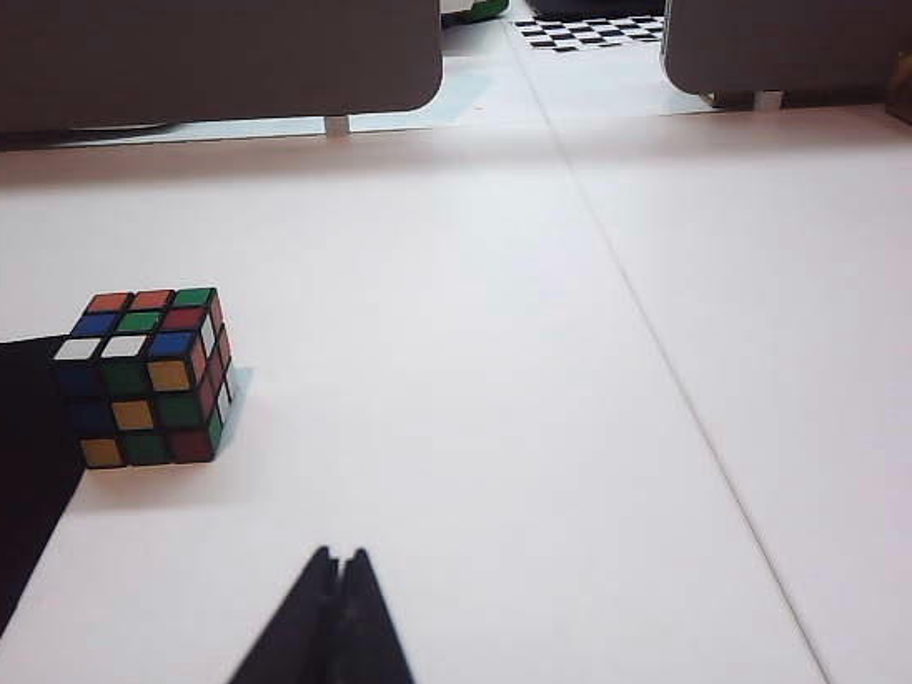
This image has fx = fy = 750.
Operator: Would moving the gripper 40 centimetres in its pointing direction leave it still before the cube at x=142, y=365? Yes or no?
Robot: No
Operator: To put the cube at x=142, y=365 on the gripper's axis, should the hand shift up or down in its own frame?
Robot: Down
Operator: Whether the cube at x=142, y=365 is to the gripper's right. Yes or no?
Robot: No
